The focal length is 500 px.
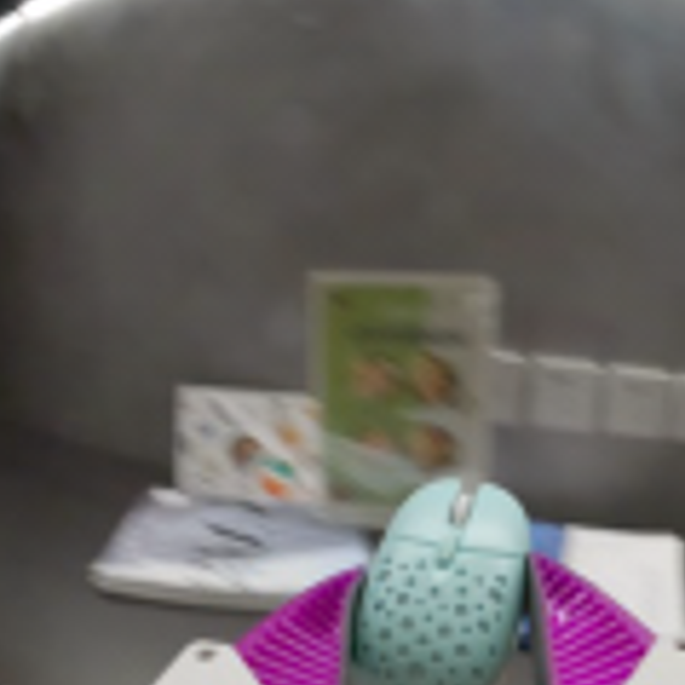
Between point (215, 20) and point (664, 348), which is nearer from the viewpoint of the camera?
point (664, 348)

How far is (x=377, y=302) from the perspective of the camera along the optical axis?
579mm

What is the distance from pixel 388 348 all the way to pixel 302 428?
0.188 meters

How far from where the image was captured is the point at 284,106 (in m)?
0.667

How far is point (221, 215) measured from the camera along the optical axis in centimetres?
70.9

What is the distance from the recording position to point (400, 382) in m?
0.584

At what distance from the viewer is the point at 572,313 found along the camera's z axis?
1.947ft

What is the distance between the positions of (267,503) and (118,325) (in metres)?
0.388

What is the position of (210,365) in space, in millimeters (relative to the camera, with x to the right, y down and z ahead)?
(-201, 32, 741)

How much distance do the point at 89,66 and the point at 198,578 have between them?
2.974 ft

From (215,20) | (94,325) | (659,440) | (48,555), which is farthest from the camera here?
(94,325)

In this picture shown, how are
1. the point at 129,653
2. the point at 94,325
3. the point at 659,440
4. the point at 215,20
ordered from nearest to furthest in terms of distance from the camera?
the point at 129,653
the point at 659,440
the point at 215,20
the point at 94,325

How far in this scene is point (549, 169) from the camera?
580 mm

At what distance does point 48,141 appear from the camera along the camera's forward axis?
808 millimetres

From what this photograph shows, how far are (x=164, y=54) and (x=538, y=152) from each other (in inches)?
24.91

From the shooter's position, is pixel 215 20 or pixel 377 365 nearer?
pixel 377 365

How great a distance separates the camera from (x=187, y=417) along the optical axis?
0.698m

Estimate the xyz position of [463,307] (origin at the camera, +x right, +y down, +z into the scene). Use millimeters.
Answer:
(133, -40, 550)

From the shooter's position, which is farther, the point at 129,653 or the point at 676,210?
the point at 676,210

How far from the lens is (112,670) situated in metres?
0.334

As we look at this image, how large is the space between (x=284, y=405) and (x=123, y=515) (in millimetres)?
278

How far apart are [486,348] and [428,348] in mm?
66

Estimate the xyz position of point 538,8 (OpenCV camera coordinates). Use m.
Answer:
(0.247, -0.478, 0.553)
